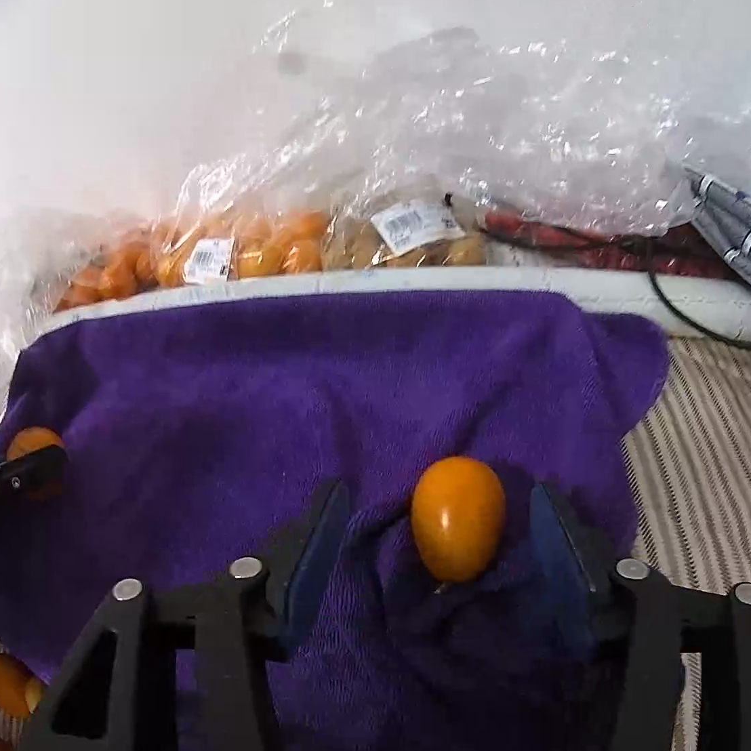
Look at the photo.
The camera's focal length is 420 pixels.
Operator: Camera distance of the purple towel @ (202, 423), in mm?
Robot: ~190 mm
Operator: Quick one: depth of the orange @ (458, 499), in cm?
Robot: ~12.5 cm
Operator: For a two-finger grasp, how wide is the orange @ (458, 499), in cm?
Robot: ~3.0 cm
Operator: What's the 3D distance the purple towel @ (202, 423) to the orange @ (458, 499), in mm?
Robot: ~143 mm
